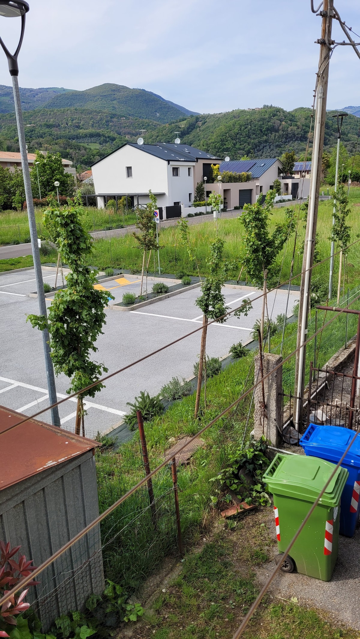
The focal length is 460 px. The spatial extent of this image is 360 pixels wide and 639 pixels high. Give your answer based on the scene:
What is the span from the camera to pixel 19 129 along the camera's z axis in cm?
646

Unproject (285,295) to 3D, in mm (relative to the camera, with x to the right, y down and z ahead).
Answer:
(4236, -964, 18516)

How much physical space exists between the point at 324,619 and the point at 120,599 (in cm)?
185

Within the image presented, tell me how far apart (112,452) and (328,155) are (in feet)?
261

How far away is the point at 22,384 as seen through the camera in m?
10.8

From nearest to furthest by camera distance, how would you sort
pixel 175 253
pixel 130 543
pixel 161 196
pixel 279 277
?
pixel 130 543, pixel 279 277, pixel 175 253, pixel 161 196

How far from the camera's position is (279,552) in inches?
191

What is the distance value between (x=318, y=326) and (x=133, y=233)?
30.2ft

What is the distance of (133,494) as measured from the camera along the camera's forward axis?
519 cm

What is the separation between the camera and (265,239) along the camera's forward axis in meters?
11.6

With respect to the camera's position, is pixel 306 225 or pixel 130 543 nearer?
pixel 130 543

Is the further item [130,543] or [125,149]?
[125,149]

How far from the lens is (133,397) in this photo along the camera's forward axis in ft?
32.3

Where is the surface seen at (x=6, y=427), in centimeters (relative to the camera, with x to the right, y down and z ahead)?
(-162, 101, 431)

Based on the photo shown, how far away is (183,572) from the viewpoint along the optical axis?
4672 mm

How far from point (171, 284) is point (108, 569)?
16452 mm

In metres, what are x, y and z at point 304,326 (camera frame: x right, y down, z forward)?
(1.86, 0.11, 6.88)

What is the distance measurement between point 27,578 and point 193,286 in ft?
58.2

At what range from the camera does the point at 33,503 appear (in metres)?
3.75

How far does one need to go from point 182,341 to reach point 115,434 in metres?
5.41

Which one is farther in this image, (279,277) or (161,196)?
(161,196)

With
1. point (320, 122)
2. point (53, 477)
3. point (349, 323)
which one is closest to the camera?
point (53, 477)

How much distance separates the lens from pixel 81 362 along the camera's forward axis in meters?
6.57
